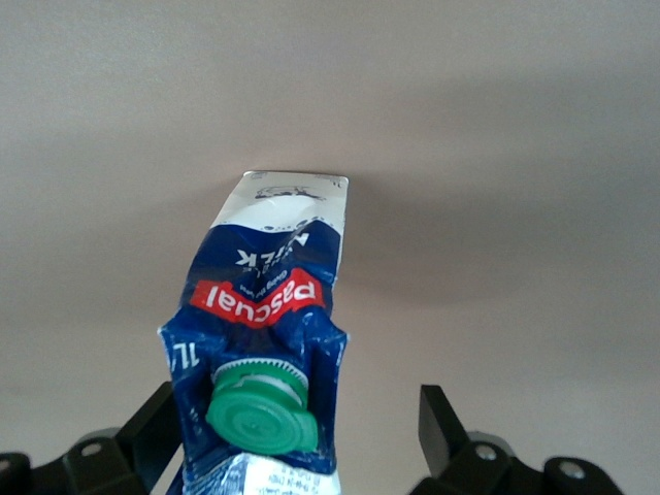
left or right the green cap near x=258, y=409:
left
